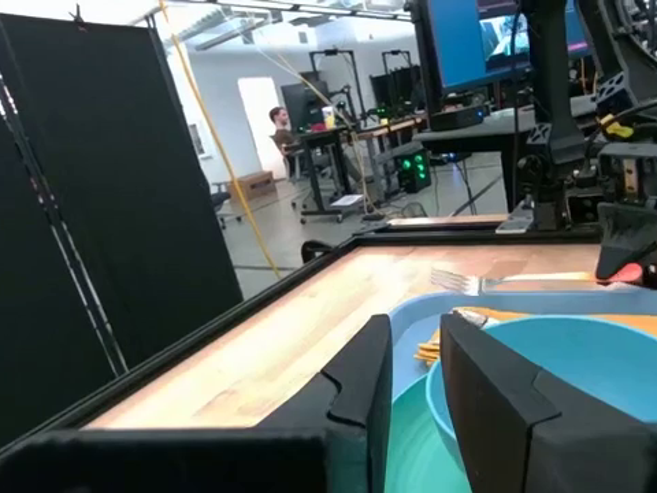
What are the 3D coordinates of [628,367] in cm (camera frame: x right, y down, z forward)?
(19.1, 7.7, 26.3)

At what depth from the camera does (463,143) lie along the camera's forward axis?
1252 millimetres

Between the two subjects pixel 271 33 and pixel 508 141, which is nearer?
pixel 508 141

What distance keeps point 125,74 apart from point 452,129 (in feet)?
6.062

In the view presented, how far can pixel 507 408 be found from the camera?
63 mm

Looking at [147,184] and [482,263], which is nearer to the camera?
[482,263]

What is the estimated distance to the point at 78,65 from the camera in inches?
85.81

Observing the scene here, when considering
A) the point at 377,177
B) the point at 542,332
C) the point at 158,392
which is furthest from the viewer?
the point at 377,177

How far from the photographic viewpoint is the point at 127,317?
231.4 centimetres

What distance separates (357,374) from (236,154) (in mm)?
5820

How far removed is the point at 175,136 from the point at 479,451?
277.6cm

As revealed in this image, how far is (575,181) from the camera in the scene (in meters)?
0.610

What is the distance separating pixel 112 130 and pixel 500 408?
2.570 meters

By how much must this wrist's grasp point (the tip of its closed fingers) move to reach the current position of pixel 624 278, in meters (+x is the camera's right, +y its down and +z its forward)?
(0.263, 0.010, 0.289)

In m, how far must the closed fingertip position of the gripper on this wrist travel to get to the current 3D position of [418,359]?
0.356

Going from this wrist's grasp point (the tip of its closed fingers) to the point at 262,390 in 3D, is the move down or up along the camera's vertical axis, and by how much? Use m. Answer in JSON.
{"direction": "down", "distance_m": 0.132}

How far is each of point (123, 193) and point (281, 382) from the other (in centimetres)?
214.8

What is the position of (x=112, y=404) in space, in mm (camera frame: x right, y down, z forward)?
(-238, 176, 511)

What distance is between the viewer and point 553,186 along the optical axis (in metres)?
0.644

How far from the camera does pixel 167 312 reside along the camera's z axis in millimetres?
2494

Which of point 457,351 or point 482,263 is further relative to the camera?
point 482,263

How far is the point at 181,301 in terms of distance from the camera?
2573 millimetres

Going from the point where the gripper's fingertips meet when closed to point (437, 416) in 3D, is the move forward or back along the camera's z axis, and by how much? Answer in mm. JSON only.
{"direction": "forward", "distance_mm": 133}

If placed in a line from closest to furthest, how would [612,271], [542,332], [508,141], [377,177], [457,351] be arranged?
1. [457,351]
2. [542,332]
3. [612,271]
4. [508,141]
5. [377,177]

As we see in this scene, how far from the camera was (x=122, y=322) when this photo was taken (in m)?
2.286

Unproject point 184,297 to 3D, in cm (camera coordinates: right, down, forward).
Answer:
(-81.0, 29.2, 259.2)

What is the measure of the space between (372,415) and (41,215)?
7.688ft
